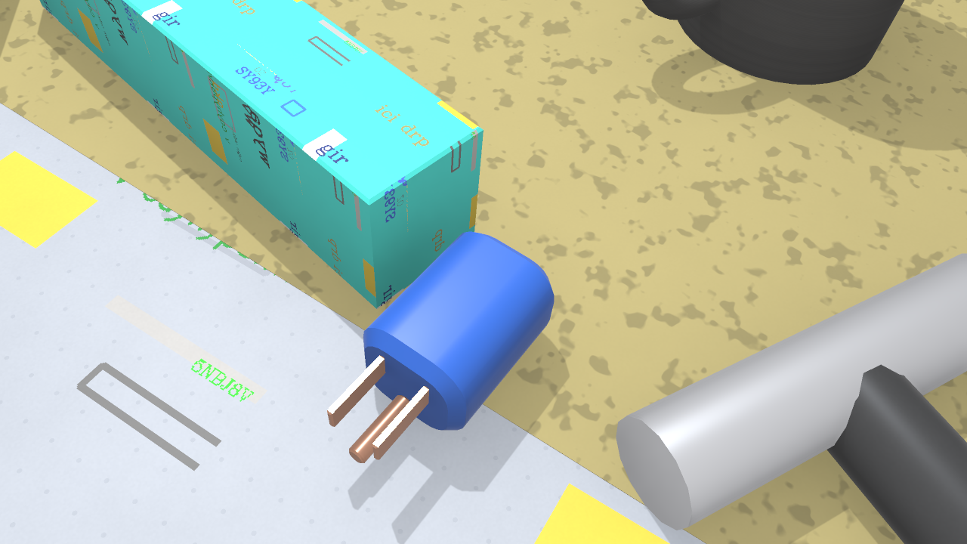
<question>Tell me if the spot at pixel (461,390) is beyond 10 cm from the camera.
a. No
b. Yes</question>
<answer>b</answer>
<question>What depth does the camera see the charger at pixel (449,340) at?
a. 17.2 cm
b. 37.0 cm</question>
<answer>a</answer>
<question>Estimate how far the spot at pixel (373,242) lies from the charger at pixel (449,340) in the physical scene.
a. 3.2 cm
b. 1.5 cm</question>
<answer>a</answer>
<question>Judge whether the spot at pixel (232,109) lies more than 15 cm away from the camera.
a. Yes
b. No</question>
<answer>a</answer>
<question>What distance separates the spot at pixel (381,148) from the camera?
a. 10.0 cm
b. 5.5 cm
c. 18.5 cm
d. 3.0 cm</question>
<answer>c</answer>
